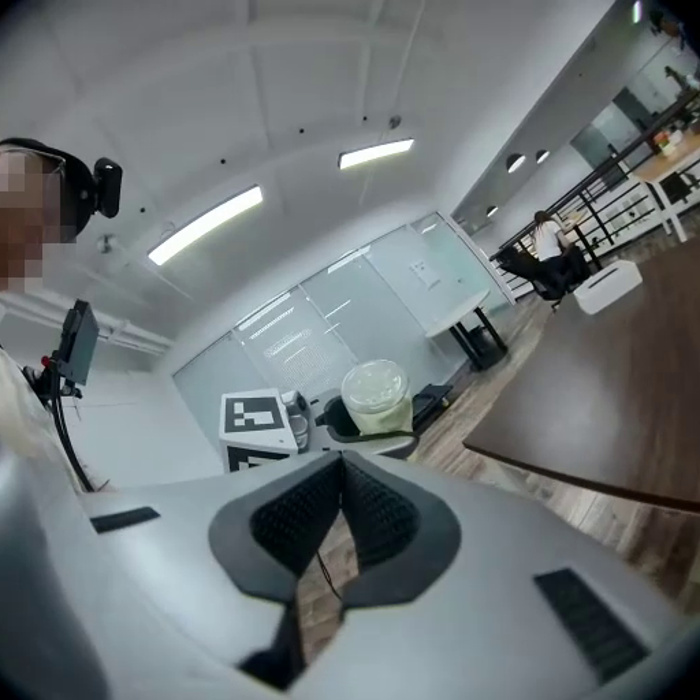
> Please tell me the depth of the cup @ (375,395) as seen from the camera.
18.3 centimeters
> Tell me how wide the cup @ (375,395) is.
6.3 centimeters
